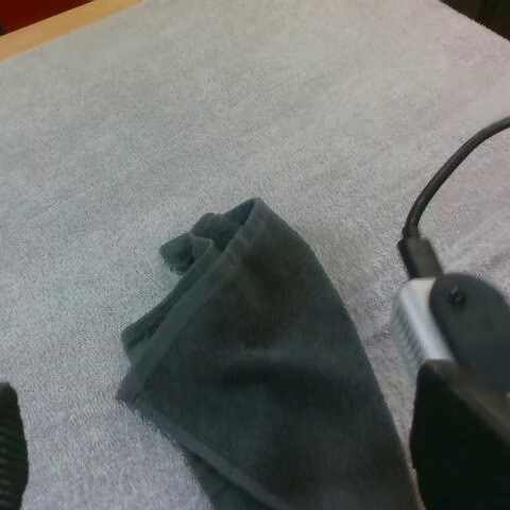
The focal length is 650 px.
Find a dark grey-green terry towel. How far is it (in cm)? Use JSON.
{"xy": [251, 371], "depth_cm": 40.4}
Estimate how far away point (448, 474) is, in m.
0.092
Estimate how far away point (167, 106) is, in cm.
58.1
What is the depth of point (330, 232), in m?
0.499
